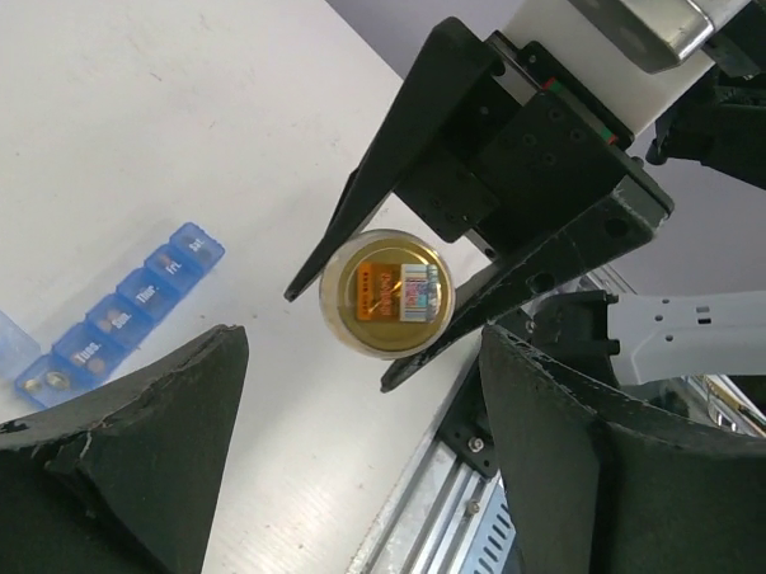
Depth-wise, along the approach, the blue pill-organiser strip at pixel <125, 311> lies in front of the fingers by 11.9 cm.
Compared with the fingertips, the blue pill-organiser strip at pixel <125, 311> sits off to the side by 16.7 cm left.
